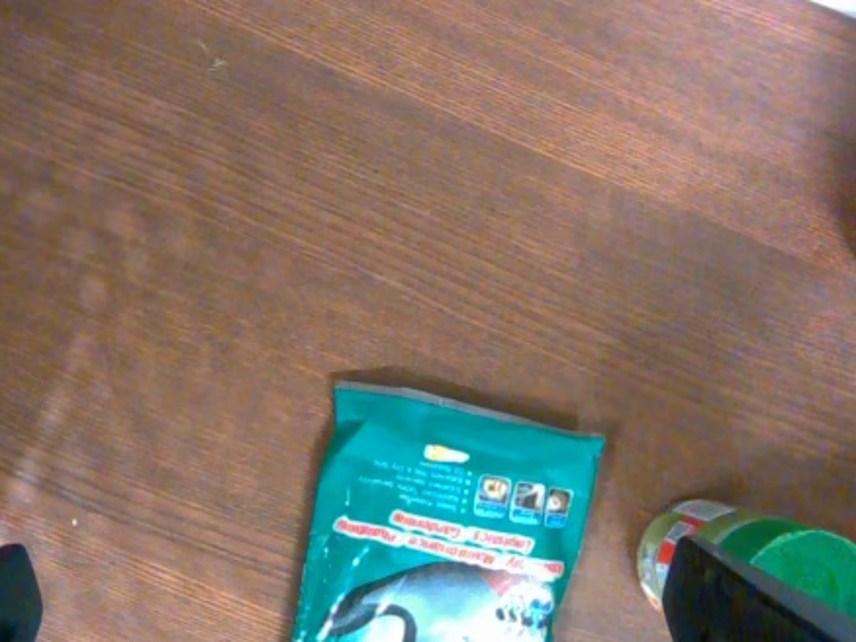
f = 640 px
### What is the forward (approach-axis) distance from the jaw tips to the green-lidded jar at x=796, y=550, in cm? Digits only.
12.5

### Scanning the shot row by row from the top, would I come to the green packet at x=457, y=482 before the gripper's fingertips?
yes

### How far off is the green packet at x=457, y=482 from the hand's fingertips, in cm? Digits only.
22.4

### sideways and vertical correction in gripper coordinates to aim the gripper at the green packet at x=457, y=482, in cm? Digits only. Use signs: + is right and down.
5.0, 12.2

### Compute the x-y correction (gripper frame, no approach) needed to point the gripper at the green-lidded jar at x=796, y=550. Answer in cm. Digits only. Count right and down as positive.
17.9, 11.3

